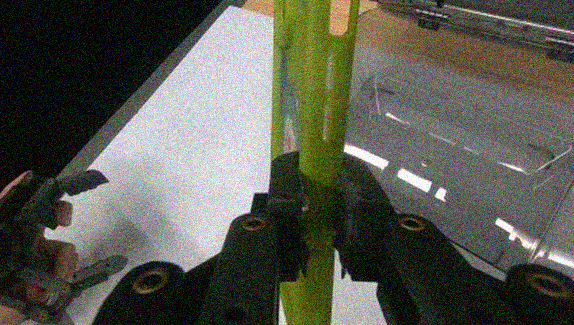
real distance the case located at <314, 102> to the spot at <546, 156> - 30.7 centimeters
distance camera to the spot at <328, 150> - 8.9 centimeters
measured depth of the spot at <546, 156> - 27.7 centimeters
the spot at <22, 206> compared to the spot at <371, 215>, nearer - the spot at <371, 215>
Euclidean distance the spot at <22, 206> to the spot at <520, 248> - 46.0 centimeters
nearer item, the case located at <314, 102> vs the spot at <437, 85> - the case located at <314, 102>
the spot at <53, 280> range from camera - 25.0 centimeters
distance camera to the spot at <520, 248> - 25.5 centimeters
